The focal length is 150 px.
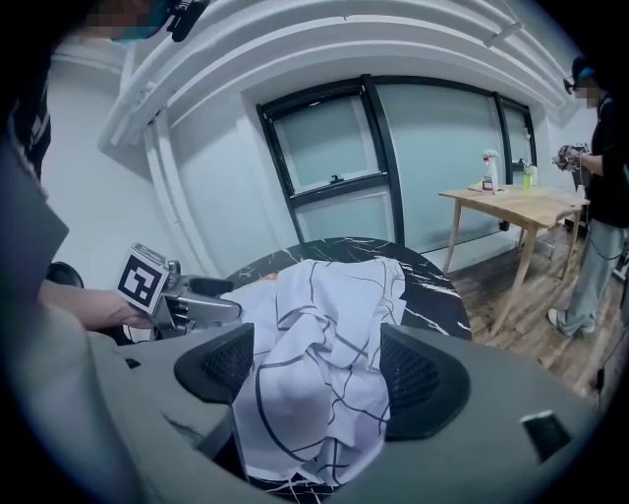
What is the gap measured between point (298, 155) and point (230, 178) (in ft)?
1.889

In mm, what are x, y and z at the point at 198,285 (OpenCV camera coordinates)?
(-216, 64, 231)

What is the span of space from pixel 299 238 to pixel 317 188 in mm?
472

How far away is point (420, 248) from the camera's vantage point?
134.3 centimetres

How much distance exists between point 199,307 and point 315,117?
55.24 inches

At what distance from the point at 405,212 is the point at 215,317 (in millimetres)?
1473

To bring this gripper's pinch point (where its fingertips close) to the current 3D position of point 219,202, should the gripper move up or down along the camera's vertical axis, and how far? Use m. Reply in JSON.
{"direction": "up", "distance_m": 0.425}

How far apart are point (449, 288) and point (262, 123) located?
1453mm

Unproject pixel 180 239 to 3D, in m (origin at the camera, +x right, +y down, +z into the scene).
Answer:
(-1.017, -0.091, 0.903)

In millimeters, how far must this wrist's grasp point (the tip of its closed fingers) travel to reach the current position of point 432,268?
345

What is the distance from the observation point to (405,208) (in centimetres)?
118.2

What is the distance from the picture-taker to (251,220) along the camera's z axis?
102.4 cm

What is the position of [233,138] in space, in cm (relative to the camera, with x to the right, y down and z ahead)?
(-54.5, -76.6, 78.6)

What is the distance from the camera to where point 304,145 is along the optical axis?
1.063 meters

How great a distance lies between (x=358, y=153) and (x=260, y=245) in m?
1.086

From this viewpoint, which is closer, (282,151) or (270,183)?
(270,183)

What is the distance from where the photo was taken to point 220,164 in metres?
0.865

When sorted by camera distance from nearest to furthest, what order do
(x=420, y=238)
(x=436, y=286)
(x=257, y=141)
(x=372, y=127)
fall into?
(x=436, y=286), (x=257, y=141), (x=372, y=127), (x=420, y=238)

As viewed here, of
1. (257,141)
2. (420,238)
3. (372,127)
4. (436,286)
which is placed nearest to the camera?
(436,286)

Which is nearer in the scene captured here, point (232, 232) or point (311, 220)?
point (232, 232)

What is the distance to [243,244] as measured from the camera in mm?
1116

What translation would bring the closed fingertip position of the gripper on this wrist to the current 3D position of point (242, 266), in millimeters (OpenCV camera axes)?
(-613, 73, 1098)

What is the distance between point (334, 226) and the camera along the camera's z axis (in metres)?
1.333

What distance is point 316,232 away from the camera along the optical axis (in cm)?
137.1

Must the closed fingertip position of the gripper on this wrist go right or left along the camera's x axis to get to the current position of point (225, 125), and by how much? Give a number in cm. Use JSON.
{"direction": "left", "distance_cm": 60.0}

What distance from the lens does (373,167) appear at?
3.609 feet

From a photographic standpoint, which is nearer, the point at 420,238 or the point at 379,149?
the point at 379,149
